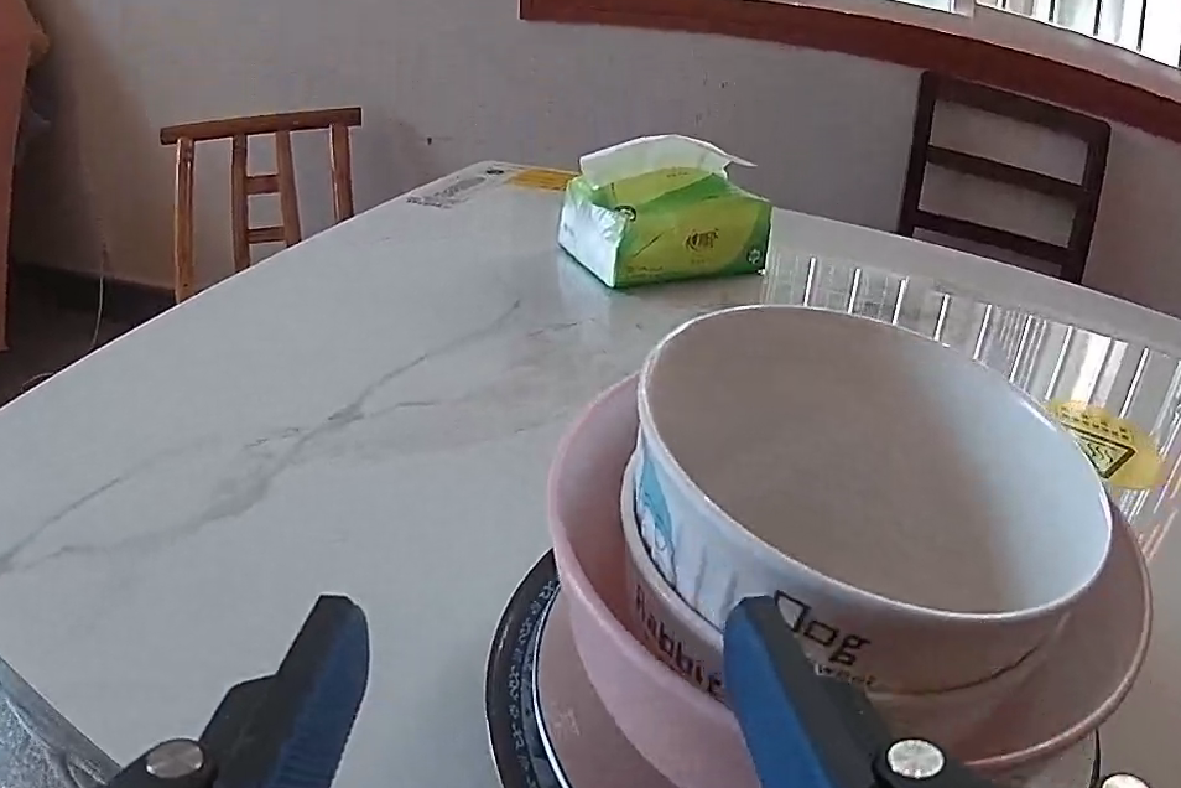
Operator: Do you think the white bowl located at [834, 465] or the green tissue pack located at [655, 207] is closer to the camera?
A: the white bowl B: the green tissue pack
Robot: A
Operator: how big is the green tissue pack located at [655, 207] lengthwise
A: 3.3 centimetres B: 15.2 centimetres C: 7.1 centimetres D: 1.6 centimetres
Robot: B
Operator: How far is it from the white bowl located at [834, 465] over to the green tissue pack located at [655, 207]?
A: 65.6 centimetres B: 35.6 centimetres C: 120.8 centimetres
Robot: B
